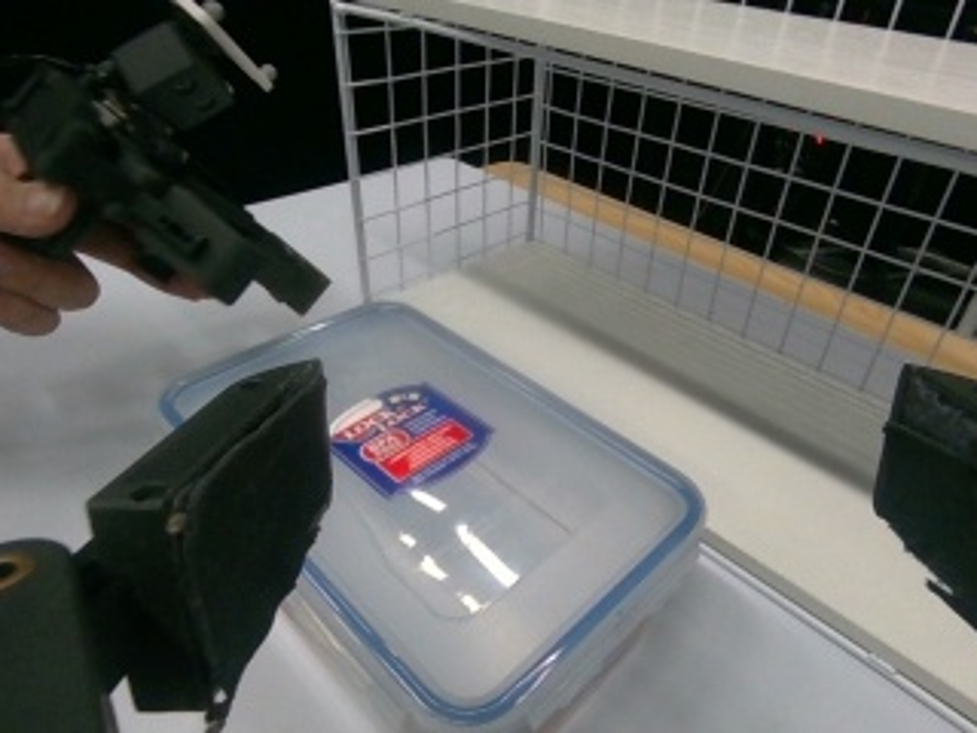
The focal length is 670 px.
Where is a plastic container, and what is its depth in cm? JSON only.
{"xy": [508, 542], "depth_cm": 21.1}
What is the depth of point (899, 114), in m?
0.185
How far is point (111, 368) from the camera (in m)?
0.378
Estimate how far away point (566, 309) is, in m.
0.441
